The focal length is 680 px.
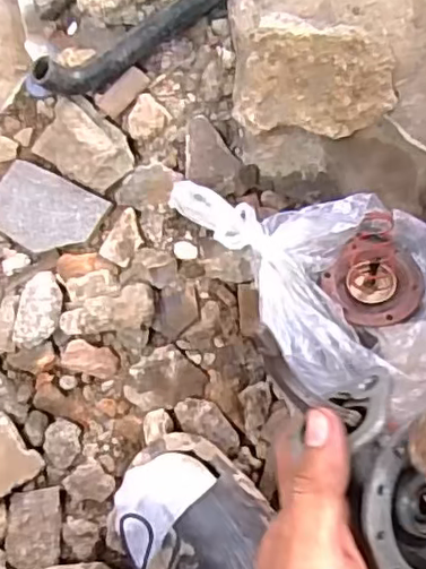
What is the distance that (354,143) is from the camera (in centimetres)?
55.7

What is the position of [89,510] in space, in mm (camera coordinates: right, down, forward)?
(-102, 188, 572)

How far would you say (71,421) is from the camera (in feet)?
1.893

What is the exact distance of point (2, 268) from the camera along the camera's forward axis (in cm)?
60.9

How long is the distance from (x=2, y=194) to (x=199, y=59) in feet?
0.697

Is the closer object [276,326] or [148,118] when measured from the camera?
[276,326]

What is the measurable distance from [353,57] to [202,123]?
0.445 ft

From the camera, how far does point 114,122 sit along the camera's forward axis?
600 millimetres

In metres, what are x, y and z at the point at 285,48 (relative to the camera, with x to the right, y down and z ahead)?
(0.057, -0.187, 0.540)

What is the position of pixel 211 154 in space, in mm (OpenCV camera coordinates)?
(-1, -111, 582)

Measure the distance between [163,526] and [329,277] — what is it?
226 millimetres

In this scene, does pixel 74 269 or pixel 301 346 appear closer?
pixel 301 346

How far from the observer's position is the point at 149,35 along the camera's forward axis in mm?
594

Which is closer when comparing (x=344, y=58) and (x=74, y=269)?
(x=344, y=58)

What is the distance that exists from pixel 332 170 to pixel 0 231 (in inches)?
11.62

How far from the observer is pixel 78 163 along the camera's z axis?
0.593 meters

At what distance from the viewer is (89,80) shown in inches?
23.16

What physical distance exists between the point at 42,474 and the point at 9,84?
353mm

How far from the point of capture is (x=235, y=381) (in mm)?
576

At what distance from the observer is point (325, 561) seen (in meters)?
0.243

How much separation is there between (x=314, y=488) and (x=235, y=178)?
36.6 cm
